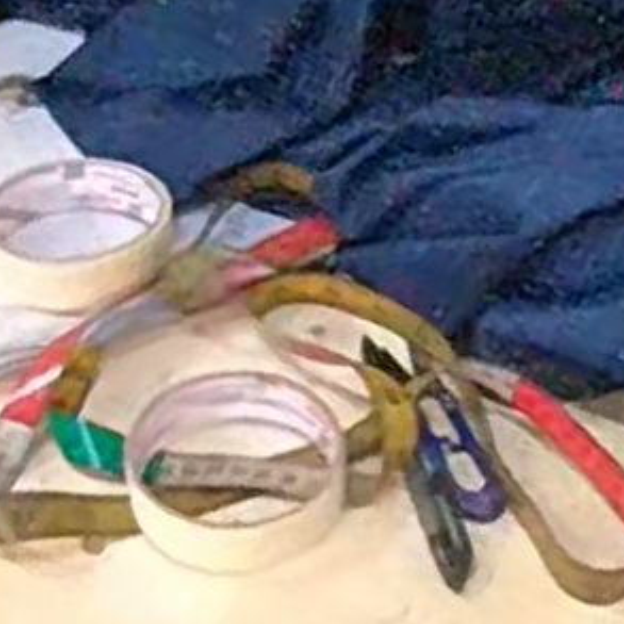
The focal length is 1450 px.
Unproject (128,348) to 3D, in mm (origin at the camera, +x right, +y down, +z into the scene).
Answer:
(-80, 16, 627)

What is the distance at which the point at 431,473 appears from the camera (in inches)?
21.89

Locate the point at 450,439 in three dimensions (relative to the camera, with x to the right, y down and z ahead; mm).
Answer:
(54, 50, 571)

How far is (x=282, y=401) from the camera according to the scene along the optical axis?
0.58 meters

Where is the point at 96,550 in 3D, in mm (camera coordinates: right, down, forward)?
(-80, 89, 538)

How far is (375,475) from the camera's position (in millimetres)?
553

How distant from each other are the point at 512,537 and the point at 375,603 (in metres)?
0.06

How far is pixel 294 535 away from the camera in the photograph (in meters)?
0.54

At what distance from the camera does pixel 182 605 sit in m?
0.52

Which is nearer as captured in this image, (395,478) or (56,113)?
(395,478)

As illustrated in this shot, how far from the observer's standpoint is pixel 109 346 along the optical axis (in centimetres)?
62.5

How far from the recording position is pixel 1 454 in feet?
1.88

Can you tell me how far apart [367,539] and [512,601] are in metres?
0.06

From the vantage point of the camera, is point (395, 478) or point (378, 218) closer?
point (395, 478)

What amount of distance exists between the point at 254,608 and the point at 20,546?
0.295 feet

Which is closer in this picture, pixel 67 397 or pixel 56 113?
pixel 67 397

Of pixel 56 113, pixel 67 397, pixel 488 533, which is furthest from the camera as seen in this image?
pixel 56 113

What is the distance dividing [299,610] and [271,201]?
0.706ft

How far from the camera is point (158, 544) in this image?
0.54 meters

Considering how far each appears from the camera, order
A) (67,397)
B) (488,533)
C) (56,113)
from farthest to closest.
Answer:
(56,113)
(67,397)
(488,533)

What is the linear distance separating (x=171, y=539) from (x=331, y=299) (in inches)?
5.82

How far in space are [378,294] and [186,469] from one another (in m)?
0.12

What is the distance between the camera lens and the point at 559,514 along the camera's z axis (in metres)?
0.54
